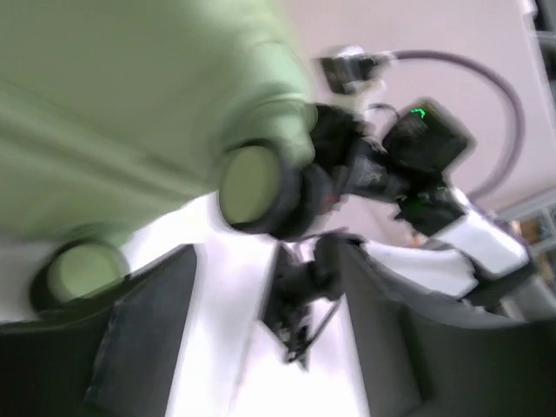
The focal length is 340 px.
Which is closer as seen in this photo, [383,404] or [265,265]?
[383,404]

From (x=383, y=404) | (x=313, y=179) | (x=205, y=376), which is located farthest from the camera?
(x=205, y=376)

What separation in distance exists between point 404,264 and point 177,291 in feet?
1.49

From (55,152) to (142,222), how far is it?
10.4 cm

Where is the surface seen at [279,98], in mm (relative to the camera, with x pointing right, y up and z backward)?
(-1, 68, -202)

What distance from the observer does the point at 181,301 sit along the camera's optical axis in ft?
0.41

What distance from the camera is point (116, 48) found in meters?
0.16

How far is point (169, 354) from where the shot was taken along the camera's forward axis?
0.369ft

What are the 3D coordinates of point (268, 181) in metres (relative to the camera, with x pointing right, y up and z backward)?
(-0.007, 0.019, -0.197)

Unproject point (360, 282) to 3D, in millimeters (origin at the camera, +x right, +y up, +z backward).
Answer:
(26, -23, -112)

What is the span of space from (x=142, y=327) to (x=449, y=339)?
7.5cm

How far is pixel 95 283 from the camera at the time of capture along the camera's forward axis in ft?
0.81

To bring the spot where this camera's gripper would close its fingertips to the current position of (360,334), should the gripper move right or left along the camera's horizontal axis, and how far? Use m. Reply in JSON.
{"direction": "right", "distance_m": 0.032}

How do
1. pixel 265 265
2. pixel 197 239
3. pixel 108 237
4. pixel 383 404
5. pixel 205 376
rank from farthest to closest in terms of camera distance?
pixel 265 265 → pixel 197 239 → pixel 205 376 → pixel 108 237 → pixel 383 404

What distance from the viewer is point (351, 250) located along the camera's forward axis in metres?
0.13

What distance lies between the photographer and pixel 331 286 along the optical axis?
494 mm

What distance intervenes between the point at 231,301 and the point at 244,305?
0.03 meters

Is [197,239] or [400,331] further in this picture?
[197,239]

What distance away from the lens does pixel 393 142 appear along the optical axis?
0.35 meters

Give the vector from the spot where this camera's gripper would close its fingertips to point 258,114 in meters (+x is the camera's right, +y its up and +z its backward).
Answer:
(-0.007, 0.075, -0.052)

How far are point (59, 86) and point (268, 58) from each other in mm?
109

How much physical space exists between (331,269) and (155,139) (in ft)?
1.09

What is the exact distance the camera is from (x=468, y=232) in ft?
1.45

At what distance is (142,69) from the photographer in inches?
6.85

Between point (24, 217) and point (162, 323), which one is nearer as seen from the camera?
point (162, 323)

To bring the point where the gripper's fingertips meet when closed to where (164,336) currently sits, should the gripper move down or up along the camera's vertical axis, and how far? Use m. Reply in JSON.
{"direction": "down", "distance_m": 0.023}

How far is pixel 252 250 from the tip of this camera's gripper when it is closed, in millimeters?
408
